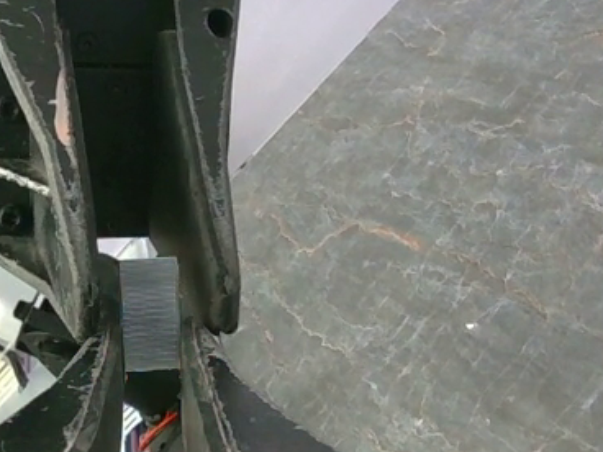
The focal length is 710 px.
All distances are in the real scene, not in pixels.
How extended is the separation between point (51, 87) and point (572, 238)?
304mm

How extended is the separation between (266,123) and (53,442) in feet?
2.395

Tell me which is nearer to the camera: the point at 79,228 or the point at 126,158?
the point at 79,228

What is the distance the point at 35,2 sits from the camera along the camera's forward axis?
0.528 feet

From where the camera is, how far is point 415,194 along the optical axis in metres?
0.501

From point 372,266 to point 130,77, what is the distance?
1.030 ft

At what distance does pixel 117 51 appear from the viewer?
0.191m

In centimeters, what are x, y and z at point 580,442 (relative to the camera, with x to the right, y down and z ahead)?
(11.4, 9.1, 32.0)

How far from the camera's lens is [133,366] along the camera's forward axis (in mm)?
139

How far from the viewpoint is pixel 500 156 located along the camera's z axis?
0.465m

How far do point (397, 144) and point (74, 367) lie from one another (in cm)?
46.0

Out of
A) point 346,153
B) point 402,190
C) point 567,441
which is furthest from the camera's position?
point 346,153

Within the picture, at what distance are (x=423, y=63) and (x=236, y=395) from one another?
52.6cm

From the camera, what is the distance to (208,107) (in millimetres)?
165

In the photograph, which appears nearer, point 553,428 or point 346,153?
point 553,428

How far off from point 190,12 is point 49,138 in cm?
5.4

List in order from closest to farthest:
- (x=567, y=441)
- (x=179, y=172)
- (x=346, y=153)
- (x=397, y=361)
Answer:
(x=179, y=172)
(x=567, y=441)
(x=397, y=361)
(x=346, y=153)

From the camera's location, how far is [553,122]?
0.451 metres

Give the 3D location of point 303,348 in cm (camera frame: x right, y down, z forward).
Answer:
(0.0, 8.3, 48.5)

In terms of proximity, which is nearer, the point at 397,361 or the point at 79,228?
the point at 79,228

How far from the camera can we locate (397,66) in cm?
62.1

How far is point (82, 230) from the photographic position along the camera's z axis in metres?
0.135

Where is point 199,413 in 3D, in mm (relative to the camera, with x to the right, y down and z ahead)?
(-14, 26, 96)
